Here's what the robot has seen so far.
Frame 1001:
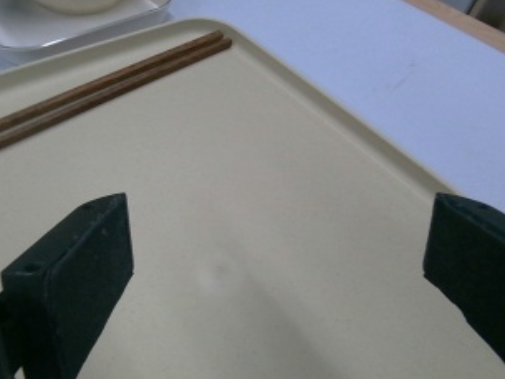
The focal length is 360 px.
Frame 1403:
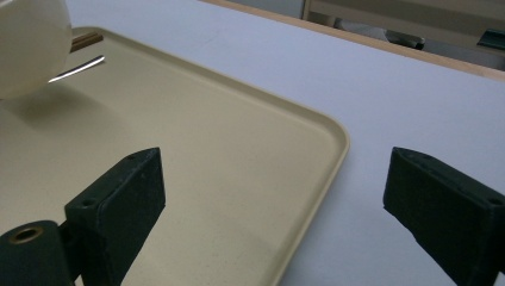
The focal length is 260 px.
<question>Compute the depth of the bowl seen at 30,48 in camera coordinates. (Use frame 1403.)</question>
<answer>Looks like 17.2 cm.</answer>
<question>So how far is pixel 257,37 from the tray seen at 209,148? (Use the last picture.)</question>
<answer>Roughly 23.4 cm in a straight line.</answer>
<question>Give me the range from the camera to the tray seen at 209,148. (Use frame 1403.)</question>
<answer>20.8 cm or so.</answer>
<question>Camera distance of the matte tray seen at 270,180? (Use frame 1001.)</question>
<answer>I'd estimate 21.2 cm.</answer>
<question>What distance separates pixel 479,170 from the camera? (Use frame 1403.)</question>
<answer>It's 20.5 cm away.</answer>
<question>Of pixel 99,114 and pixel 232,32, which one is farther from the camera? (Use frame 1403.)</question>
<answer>pixel 232,32</answer>
